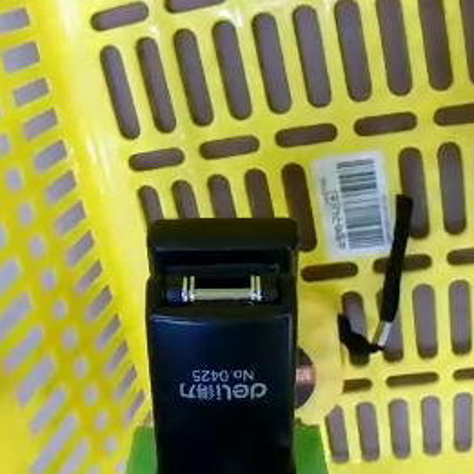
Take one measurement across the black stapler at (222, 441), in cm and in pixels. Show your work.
Physical size: about 2.6 cm
Endpoints: (155, 443), (295, 440)
Size in pixels = sqrt((295 - 155)^2 + (443 - 440)^2) = 140 px
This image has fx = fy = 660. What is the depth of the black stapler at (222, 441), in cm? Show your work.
Depth = focal length * physical size / size in pixels = 660 * 2.6 / 140 = 12.3 cm
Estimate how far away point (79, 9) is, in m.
0.23
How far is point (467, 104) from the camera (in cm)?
21.6
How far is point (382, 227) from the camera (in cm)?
24.6
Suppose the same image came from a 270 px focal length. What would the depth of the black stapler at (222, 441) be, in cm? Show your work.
Depth = focal length * physical size / size in pixels = 270 * 2.6 / 140 = 5.0 cm
